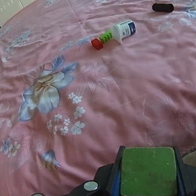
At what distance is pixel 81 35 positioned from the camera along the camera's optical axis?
0.669 m

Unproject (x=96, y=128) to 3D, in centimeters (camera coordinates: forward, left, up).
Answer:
(36.5, 0.5, -6.2)

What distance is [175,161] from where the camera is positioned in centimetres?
8.9

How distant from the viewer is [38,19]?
1.194 m

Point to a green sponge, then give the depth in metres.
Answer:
(149, 174), 0.085 metres

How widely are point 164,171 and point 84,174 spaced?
0.961ft

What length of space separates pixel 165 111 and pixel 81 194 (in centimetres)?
30.5

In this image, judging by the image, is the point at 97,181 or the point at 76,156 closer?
the point at 97,181

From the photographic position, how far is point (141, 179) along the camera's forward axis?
0.278 ft

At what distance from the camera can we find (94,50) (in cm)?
56.9

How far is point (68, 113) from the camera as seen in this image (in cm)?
41.9

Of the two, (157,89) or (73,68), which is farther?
(73,68)

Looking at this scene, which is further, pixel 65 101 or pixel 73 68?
pixel 73 68

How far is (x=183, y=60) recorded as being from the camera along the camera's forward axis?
378mm

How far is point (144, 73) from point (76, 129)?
19.2 cm

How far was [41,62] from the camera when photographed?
66.0 cm

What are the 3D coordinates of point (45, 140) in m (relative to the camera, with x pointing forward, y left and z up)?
(0.406, 0.127, -0.094)

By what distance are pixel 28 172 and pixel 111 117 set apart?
0.759ft
